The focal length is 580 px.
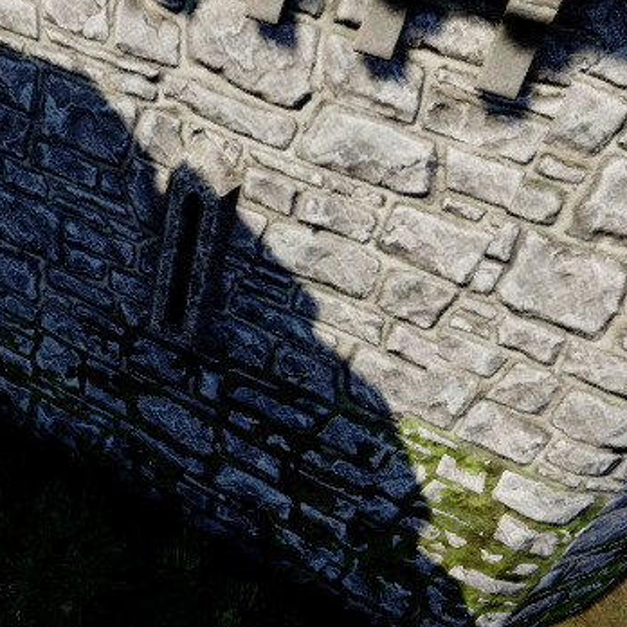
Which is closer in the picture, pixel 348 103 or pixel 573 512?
pixel 348 103

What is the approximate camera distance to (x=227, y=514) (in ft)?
27.9

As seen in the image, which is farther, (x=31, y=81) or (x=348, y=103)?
(x=31, y=81)

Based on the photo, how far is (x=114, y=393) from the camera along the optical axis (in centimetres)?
800

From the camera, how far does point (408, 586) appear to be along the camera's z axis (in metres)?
7.99

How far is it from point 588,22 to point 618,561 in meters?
7.27

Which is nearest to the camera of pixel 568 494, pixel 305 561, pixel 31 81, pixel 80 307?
pixel 31 81

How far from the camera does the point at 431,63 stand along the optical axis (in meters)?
4.62

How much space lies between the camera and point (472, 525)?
7.08 metres

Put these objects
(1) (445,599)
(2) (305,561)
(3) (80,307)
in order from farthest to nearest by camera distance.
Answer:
1. (2) (305,561)
2. (1) (445,599)
3. (3) (80,307)

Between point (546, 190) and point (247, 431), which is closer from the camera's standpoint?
point (546, 190)

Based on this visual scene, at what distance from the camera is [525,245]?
5198 mm

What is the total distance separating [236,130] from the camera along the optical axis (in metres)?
5.42

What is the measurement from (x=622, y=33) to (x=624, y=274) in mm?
1933

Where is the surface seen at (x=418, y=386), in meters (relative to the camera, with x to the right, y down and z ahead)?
(1.07, 0.73, 6.32)

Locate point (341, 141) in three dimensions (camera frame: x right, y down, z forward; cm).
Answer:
(24, -159, 518)

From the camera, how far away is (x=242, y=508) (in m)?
8.34

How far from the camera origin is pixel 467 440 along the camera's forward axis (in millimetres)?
6488

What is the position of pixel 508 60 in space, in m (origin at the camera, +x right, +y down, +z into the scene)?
(1.46, -1.93, 4.33)

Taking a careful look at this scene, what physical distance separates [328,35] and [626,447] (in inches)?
189

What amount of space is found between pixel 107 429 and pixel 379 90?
6265mm

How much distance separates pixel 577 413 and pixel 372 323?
2077mm

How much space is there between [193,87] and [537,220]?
11.0 feet
